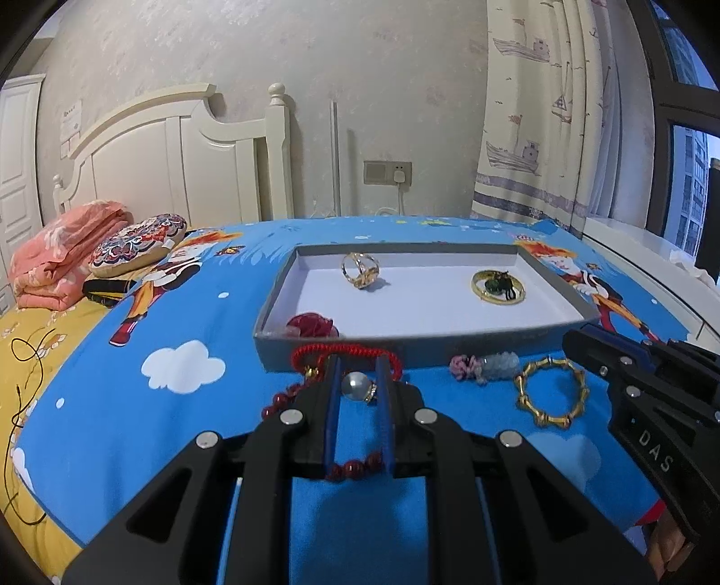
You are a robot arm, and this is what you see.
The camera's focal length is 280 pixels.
[request] Depth-wise, the curtain located at (531, 113) or the gold-and-green pendant located at (497, 286): which comes first? Reply in plain English.
[reply] The closer one is the gold-and-green pendant.
[request] Looking at this photo, is the patterned cushion located at (140, 243) farther from the camera than the white headboard located at (180, 167)?
[reply] No
[request] Depth of the grey tray located at (558, 331) from the viewer in inches? Reply in plain English.
[reply] Close to 7.1 in.
[request] Along the camera's viewing axis, how much farther is point (278, 66) than the pearl earring located at (354, 386) in inches? Reply in plain English.
[reply] It's 23.4 in deeper.
[request] point (323, 411) or point (343, 58) nearer to camera
Reply in plain English.
[reply] Point (323, 411), by the look of it.
[request] Which is nearest the camera out of point (450, 302) and point (259, 384)? Reply in plain English.
[reply] Point (259, 384) is closer.
